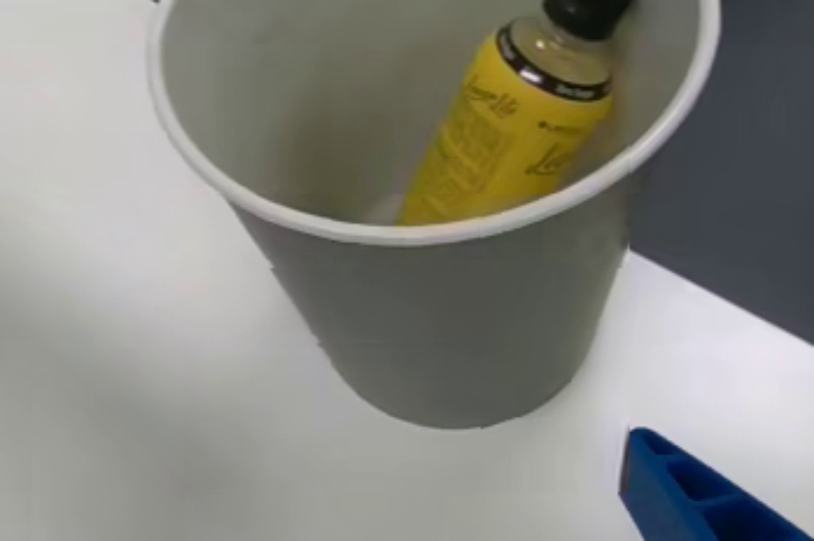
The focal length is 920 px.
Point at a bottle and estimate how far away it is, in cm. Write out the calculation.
Position in the image: (528, 103)
Edges: (466, 74), (589, 137)
Apparent span = √((589 − 466)² + (137 − 74)²) = 138 px
Real span ≈ 5.8 cm
Depth = focal length × real span / apparent span = 920 × 5.8 / 138 = 38.7 cm
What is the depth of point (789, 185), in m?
1.286
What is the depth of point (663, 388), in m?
0.467
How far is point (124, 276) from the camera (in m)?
0.579
